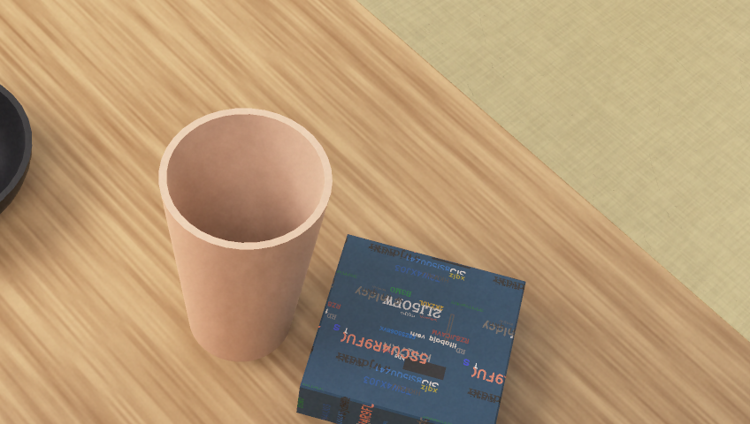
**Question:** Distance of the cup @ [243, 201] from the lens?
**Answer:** 0.558 m

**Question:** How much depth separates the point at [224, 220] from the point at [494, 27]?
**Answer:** 1.245 m

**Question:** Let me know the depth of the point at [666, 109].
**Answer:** 1.760 m

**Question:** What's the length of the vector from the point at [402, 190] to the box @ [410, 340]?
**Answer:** 0.101 m

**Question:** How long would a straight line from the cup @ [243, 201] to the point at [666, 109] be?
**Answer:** 1.290 m

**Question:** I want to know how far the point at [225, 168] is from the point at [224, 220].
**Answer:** 0.034 m

